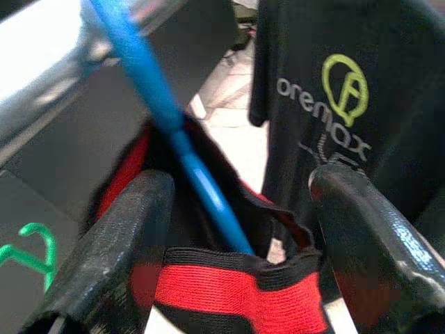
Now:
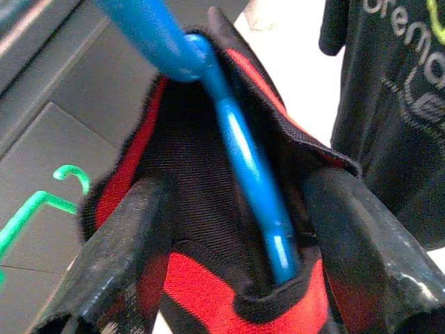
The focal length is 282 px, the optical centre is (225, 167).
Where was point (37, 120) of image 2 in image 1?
out of view
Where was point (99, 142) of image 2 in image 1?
[51, 212]
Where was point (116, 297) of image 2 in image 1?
on the gripper
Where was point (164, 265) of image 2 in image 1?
on the gripper
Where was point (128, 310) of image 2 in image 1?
on the gripper
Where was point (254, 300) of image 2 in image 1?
on the gripper
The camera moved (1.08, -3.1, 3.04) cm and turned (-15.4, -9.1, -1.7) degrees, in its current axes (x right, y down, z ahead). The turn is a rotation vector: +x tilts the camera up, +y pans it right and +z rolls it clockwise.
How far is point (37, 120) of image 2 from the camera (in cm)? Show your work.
In image 1: out of view, so can't triangulate
Estimated depth ≈ 57.9 cm
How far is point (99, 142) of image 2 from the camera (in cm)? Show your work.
In image 1: (51, 212)
Lens distortion: small
Corrected for the turn = (51, 212) rotated by (15.4, 9.1, 1.7) degrees = (108, 131)
Disparity in y = 131 - 142 = -11 px
Pixels from centre = 131 - 167 = -36 px
Depth = (focal length * move down - pixels from centre * move ahead) / disparity = (282 * (-3.1) - (-36) * 3.04) / (-11) = (-874.2 - (-109.44)) / (-11) = -764.76 / (-11) = 69.5 cm
